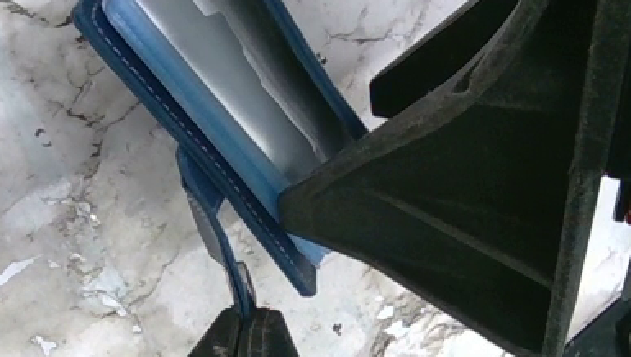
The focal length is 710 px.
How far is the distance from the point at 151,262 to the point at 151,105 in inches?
3.03

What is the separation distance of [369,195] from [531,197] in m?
0.04

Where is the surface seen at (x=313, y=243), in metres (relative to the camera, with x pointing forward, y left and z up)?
(0.203, 0.001, -0.019)

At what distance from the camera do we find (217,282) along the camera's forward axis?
0.24m

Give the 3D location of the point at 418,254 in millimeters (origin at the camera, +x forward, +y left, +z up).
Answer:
(173, -25, -19)

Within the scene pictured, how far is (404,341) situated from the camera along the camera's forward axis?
30.1 cm

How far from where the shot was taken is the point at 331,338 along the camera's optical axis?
0.912ft

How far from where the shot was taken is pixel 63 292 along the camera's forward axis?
21.3 cm

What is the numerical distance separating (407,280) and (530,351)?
0.03 m

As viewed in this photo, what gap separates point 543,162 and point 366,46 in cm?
13.9

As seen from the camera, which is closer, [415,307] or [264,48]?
[264,48]

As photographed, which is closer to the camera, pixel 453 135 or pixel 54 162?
pixel 453 135

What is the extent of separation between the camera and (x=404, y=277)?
175 millimetres

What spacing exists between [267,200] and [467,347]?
17.6 cm

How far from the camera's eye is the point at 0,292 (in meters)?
0.20

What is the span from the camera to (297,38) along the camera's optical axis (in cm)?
20.6

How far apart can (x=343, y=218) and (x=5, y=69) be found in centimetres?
10.3

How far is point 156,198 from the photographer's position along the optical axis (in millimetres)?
228

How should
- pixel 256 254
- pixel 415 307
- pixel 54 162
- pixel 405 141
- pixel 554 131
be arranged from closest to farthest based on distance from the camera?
pixel 554 131 < pixel 405 141 < pixel 54 162 < pixel 256 254 < pixel 415 307

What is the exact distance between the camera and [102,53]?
0.16m

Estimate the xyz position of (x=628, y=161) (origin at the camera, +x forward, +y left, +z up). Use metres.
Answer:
(0.120, -0.052, 0.003)

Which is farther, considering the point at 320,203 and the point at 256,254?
the point at 256,254

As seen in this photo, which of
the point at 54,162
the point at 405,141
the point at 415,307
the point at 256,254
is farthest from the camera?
the point at 415,307
